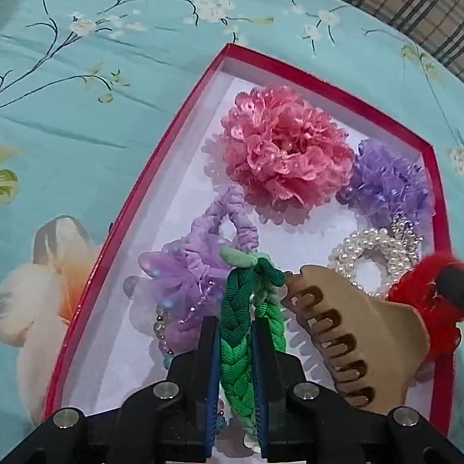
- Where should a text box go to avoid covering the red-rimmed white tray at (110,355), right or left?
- Right
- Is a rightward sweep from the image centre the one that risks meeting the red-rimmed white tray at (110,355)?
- No
